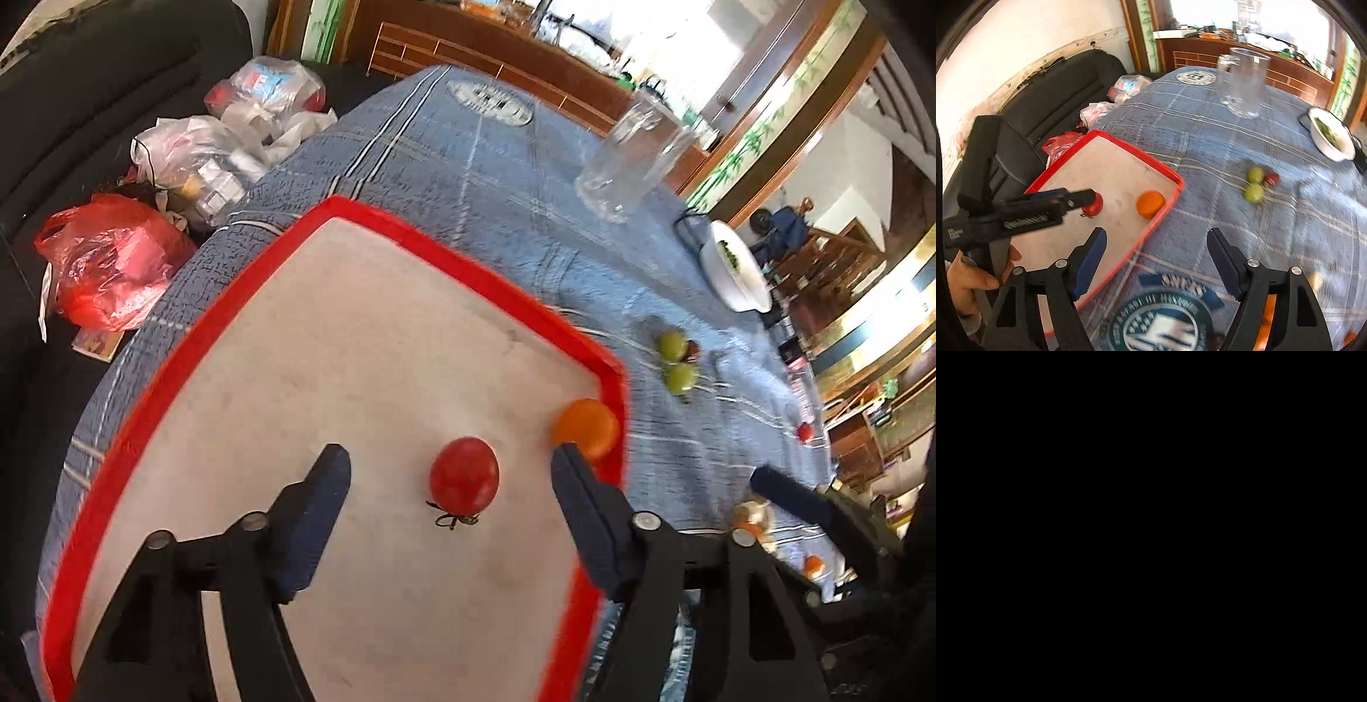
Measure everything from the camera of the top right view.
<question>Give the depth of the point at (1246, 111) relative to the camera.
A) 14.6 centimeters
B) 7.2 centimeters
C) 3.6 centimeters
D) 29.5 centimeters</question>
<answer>D</answer>
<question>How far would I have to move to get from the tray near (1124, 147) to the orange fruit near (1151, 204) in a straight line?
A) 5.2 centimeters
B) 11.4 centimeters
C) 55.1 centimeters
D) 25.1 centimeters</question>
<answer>B</answer>
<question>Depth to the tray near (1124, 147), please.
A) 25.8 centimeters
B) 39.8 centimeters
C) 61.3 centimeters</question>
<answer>A</answer>
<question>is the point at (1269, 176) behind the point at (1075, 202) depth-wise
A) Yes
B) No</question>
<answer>A</answer>
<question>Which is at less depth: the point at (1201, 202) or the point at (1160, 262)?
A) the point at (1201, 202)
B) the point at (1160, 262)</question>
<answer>B</answer>
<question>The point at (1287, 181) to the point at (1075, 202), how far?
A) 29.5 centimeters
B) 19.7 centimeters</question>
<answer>A</answer>
